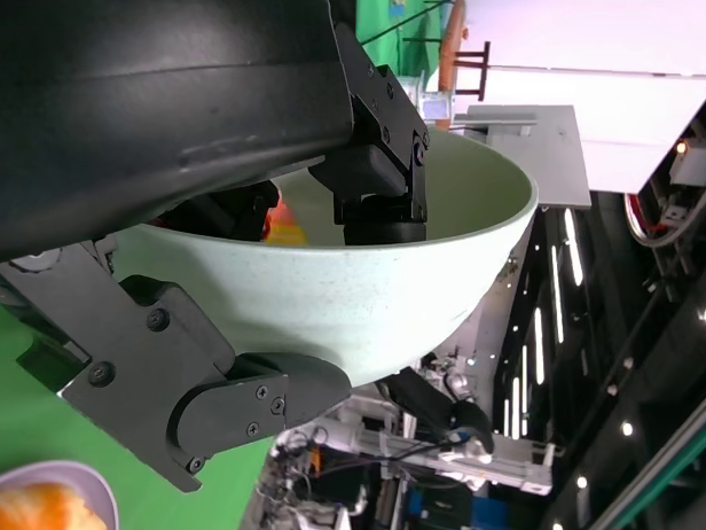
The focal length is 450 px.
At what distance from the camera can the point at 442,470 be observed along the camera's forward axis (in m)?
2.53

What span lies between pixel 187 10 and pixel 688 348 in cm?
497.0

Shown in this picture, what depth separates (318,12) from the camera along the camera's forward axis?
0.09m

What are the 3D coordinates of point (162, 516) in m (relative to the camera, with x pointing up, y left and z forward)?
(-0.251, 0.190, 0.445)

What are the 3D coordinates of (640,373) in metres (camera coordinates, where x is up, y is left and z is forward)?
(-1.160, -3.070, 4.673)

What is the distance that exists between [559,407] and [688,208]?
3.11 metres

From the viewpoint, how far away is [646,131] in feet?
6.14

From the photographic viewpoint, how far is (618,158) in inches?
79.37

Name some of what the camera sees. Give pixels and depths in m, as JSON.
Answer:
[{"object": "grey tabletop", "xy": [527, 149], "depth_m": 1.296}]

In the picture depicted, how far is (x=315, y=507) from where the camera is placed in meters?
2.85

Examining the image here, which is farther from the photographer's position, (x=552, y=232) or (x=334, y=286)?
(x=552, y=232)

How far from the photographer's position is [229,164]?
77 mm

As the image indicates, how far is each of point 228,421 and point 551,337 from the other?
6535 mm

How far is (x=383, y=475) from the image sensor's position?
2851 millimetres

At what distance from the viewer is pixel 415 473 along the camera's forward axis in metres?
2.69

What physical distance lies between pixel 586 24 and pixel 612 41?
0.12 metres

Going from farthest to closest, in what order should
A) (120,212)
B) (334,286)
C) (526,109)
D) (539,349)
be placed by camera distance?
(539,349), (526,109), (334,286), (120,212)

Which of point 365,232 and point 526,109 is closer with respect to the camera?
point 365,232
